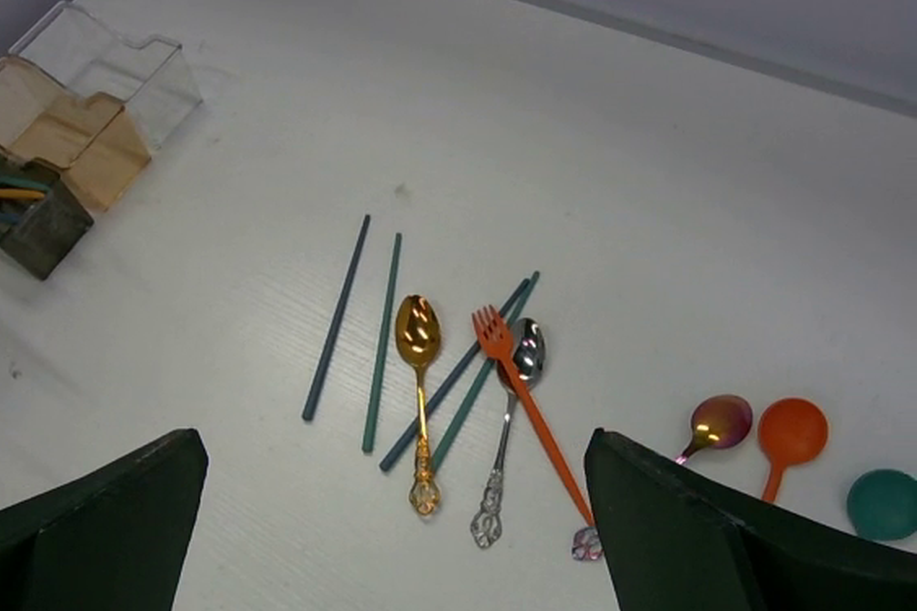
Q1. If the arm is centered on the orange spoon at (792, 429) and needs to be centered on the silver spoon at (528, 339), does it move right or left in the camera view?
A: right
B: left
A1. B

Q2. If the orange spoon at (792, 429) were shoved straight toward the silver spoon at (528, 339), which way would it slide in the camera's view, right or left?
A: left
B: right
A2. A

